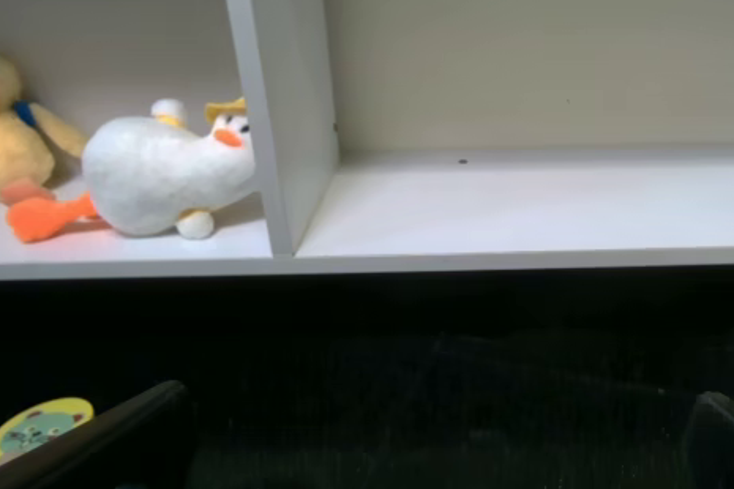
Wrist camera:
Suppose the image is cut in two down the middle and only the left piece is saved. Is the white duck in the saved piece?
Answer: Yes
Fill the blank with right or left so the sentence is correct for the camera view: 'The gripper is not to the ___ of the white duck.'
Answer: Left
